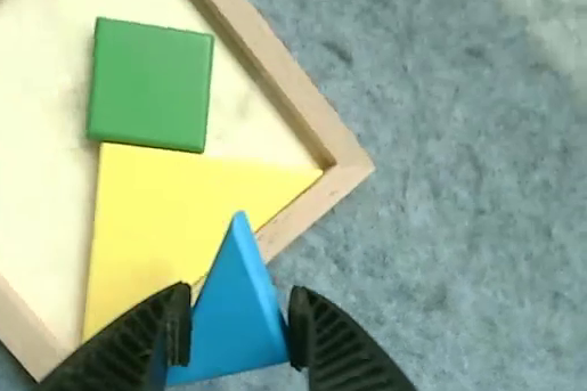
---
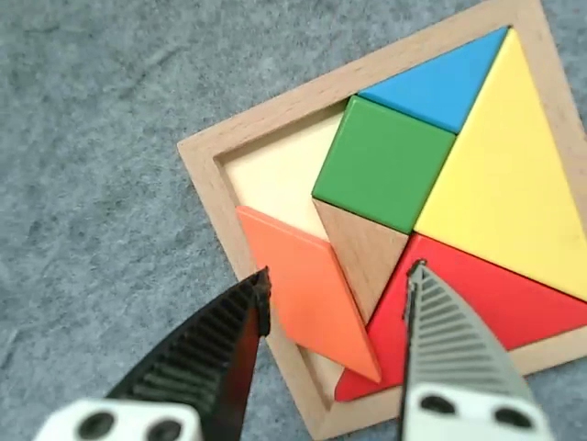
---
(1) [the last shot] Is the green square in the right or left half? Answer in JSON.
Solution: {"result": "right"}
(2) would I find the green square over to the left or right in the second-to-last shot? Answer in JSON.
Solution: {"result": "left"}
